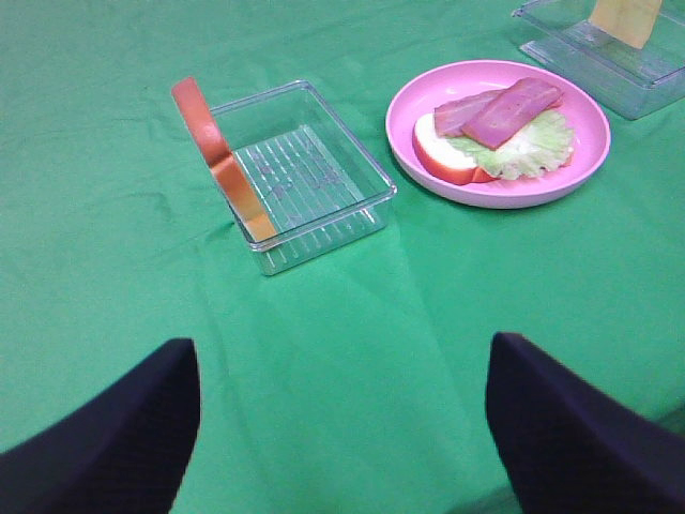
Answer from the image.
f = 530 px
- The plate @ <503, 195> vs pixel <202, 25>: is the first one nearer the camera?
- Yes
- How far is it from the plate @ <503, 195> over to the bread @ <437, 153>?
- Somewhere around 7.9 centimeters.
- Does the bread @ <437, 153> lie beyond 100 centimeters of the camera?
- No
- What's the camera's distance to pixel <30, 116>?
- It's roughly 61.7 centimeters from the lens.
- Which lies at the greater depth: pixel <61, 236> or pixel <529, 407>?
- It would be pixel <61, 236>.
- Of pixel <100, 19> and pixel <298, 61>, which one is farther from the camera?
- I think pixel <100, 19>.
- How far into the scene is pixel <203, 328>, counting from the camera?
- Around 41.5 centimeters.
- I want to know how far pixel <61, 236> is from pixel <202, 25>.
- Around 39.2 centimeters.
